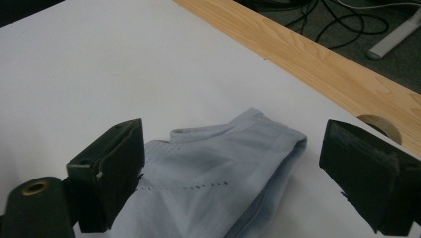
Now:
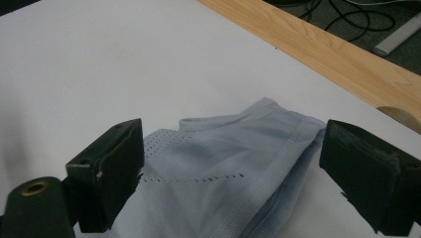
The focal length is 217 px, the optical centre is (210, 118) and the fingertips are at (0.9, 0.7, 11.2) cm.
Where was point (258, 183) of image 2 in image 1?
[241, 191]
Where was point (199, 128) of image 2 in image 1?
[187, 139]
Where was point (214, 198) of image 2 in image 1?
[200, 205]
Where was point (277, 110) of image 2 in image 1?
[260, 122]
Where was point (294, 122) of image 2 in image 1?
[274, 134]
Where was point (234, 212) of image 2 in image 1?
[218, 219]
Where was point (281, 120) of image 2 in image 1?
[263, 132]
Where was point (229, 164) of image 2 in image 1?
[215, 173]
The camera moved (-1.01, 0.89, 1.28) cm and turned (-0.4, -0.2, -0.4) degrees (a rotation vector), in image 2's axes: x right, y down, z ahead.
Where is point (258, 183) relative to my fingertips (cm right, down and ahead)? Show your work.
In image 1: (241, 191)
Lens distortion: small
With the camera's turn undone = (241, 191) rotated by (0.4, 0.2, 0.4) degrees = (241, 190)
Parallax in x = 241 - 258 = -17 px
Pixels from centre = 241 - 210 = 31 px
Depth = (focal length * move right - pixels from centre * move ahead) / parallax = (217 * (-1.01) - 31 * 1.28) / (-17) = (-219.17 - 39.68) / (-17) = -258.85 / (-17) = 15.2 cm
Right of the camera = (x - centre x) * depth / focal length = (258 - 210) * 15.2 / 217 = 3.4 cm
Down from the camera = (y - centre y) * depth / focal length = (183 - 118) * 15.2 / 217 = 4.6 cm
From the fingertips = (right, down, depth) - fingertips = (3.4, 4.6, 15.2) - (0.9, 0.7, 11.2) = (2.5, 3.9, 4.0) cm
Between the fingers? no
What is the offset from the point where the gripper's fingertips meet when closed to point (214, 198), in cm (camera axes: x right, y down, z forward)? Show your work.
In image 1: (200, 205)
Lens distortion: small
With the camera's turn undone = (200, 205) rotated by (0.4, 0.2, 0.4) degrees = (200, 203)
Parallax in x = 200 - 214 = -14 px
Pixels from centre = 200 - 210 = -10 px
Depth = (focal length * move right - pixels from centre * move ahead) / parallax = (217 * (-1.01) - (-10) * 1.28) / (-14) = (-219.17 - (-12.8)) / (-14) = -206.37 / (-14) = 14.7 cm
Right of the camera = (x - centre x) * depth / focal length = (214 - 210) * 14.7 / 217 = 0.3 cm
Down from the camera = (y - centre y) * depth / focal length = (198 - 118) * 14.7 / 217 = 5.4 cm
From the fingertips = (right, down, depth) - fingertips = (0.3, 5.4, 14.7) - (0.9, 0.7, 11.2) = (-0.6, 4.7, 3.5) cm
Between the fingers? no
